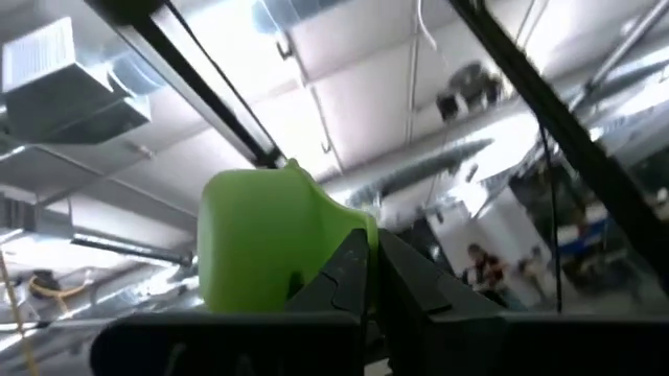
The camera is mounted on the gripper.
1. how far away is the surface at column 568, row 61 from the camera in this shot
about 290.2 cm
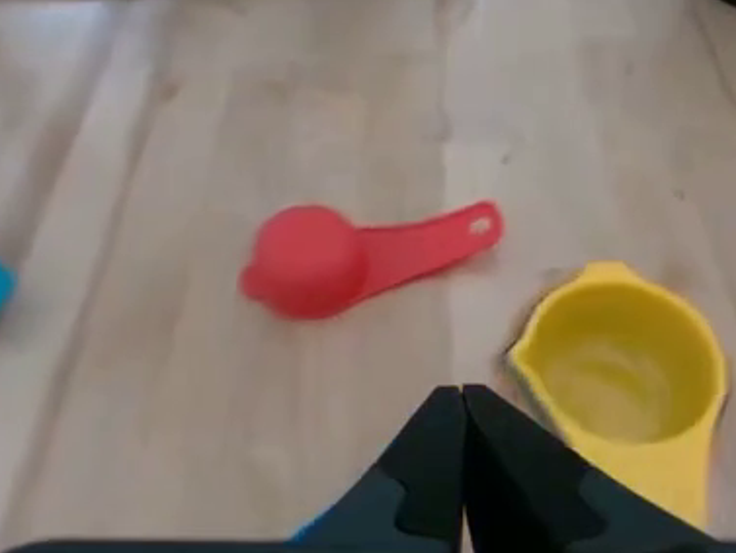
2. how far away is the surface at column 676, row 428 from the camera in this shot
about 22.2 cm
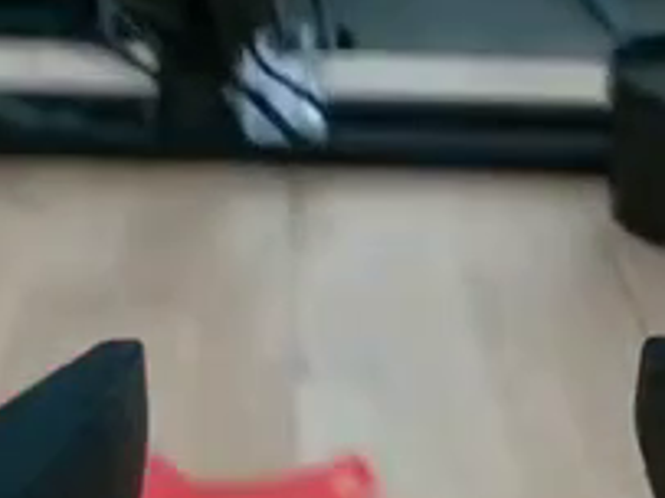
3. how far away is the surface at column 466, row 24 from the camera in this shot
about 306.4 cm
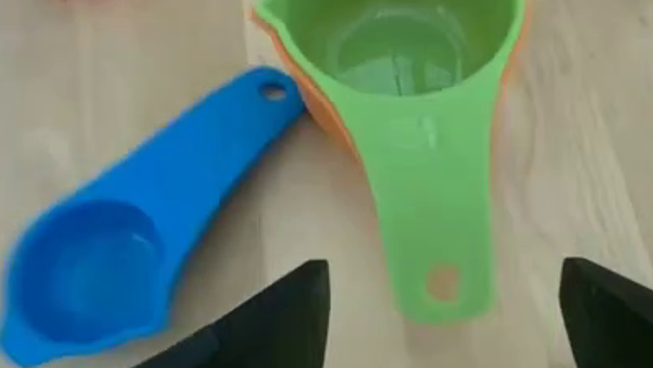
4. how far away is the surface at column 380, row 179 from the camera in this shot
about 14.9 cm
